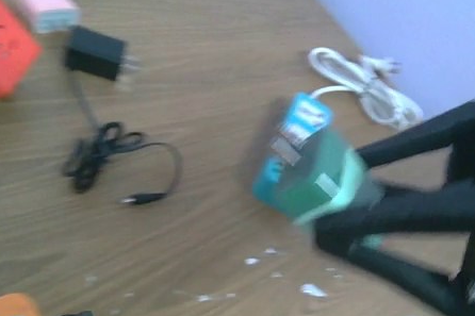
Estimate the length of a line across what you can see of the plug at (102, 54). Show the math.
Actual size: about 3.8 cm
Edge pixels: (97, 75), (107, 36)
Size in pixels = sqrt((107 - 97)^2 + (75 - 36)^2) = 40 px
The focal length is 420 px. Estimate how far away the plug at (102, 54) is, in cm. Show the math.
Distance from the camera = focal length * actual size / size in pixels = 420 * 3.8 / 40 = 39.9 cm
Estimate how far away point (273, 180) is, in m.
0.389
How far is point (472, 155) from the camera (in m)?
0.193
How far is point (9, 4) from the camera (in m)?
0.386
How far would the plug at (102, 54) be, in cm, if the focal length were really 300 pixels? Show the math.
Distance from the camera = focal length * actual size / size in pixels = 300 * 3.8 / 40 = 28.5 cm
